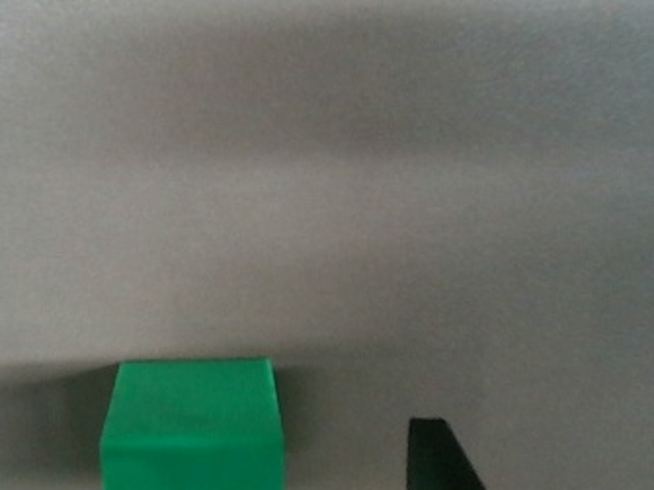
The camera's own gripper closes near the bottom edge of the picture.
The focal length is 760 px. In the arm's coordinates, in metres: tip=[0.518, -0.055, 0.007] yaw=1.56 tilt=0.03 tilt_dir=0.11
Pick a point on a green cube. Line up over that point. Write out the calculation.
Green cube: at (192, 448)
Where the gripper would land: (186, 468)
Error right in the picture ~ 0.004 m
Error up in the picture ~ 0.019 m
Picture right, in the arm's axes = (cos(yaw), sin(yaw)) = (cos(1.56), sin(1.56)) = (0.011, 1.000)
Picture up, in the arm's axes = (-sin(yaw), cos(yaw)) = (-1.000, 0.011)
Move = error right * picture right + error up * picture up = 0.004 * (0.011, 1.000) + 0.019 * (-1.000, 0.011) = (-0.019, 0.004) m
Goal = tip + move = (0.518, -0.055) + (-0.019, 0.004) = (0.499, -0.051) m
Distance to move = sqrt((-0.019)**2 + 0.004**2) = 0.019 m
Already lined up (within 0.02 m)? 0.019 < 0.02, so yes
